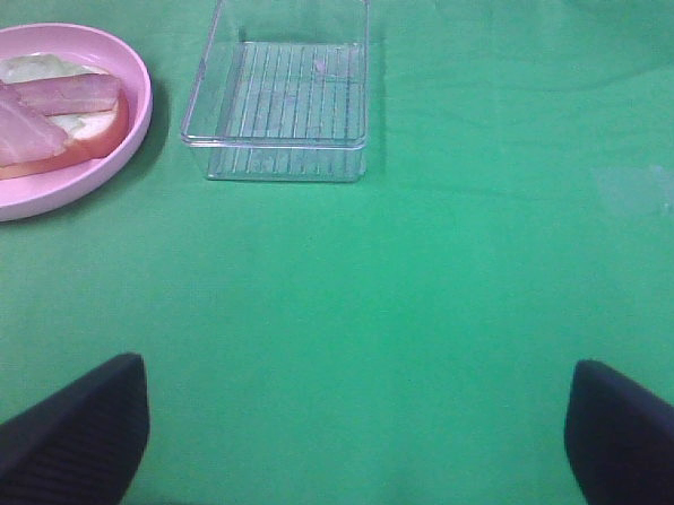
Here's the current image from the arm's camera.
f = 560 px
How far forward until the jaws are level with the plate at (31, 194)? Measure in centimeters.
30.6 centimeters
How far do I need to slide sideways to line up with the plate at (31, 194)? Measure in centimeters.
23.4 centimeters to the left
